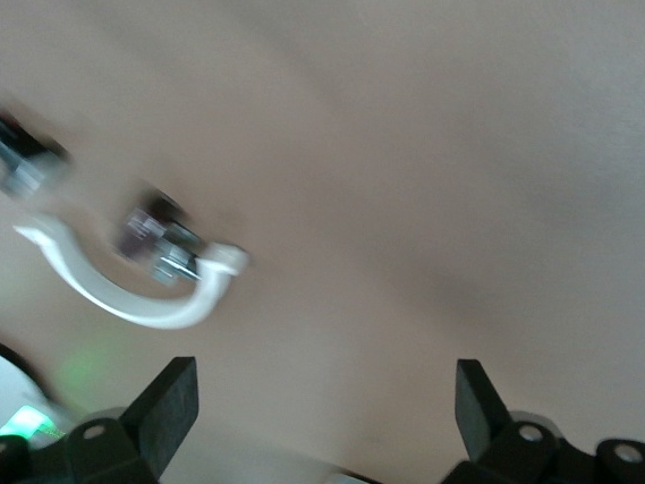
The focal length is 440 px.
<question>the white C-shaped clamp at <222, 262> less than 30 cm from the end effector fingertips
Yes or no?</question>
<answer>Yes</answer>
